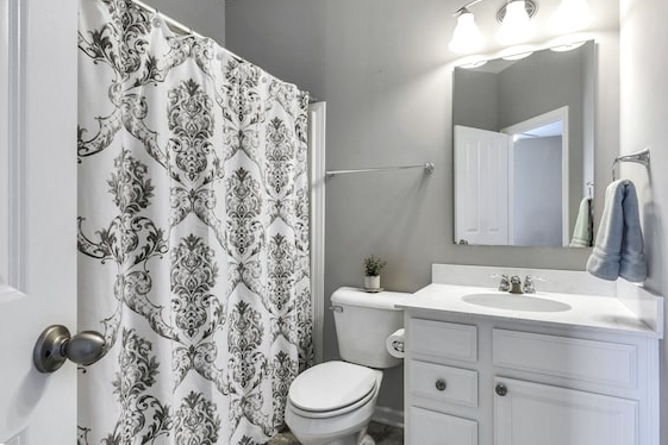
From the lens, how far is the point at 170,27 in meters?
1.50

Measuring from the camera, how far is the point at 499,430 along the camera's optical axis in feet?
4.21

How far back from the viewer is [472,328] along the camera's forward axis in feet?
4.35

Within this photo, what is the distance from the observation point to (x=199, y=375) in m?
1.46

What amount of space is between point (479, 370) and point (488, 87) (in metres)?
1.28

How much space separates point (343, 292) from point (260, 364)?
1.77 ft

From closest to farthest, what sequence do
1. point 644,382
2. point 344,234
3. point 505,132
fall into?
1. point 644,382
2. point 505,132
3. point 344,234

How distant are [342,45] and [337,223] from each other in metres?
1.02

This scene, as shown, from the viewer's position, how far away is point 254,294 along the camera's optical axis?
175 cm

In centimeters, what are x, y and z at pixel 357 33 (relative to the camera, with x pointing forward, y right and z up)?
(212, 14, 106)

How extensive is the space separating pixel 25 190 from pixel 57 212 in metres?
0.06

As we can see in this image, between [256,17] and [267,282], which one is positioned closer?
[267,282]

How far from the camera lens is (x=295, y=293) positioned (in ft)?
6.72

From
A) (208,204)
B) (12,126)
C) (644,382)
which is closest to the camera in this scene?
(12,126)

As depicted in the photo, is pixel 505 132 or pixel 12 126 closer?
pixel 12 126

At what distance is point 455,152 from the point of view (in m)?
1.86

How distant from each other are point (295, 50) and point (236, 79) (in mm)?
807

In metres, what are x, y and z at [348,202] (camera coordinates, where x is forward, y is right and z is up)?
(2.15, 0.08, 0.11)

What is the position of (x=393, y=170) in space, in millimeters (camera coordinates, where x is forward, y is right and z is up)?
(2017, 320, 278)

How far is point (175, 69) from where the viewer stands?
4.53 ft

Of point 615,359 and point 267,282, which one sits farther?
point 267,282

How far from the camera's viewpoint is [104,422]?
1107mm

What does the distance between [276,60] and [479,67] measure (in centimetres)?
125
